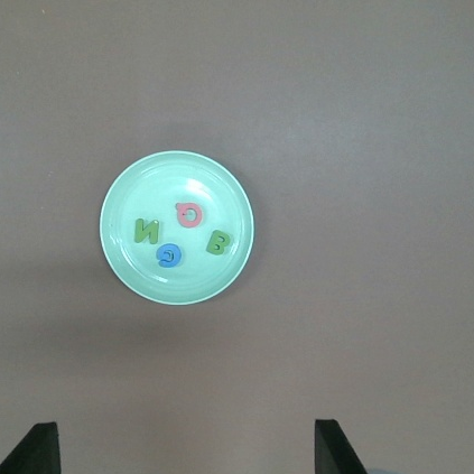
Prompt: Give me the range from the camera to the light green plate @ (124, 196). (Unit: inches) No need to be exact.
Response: About 22 in

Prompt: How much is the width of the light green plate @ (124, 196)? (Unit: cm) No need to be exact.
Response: About 20 cm

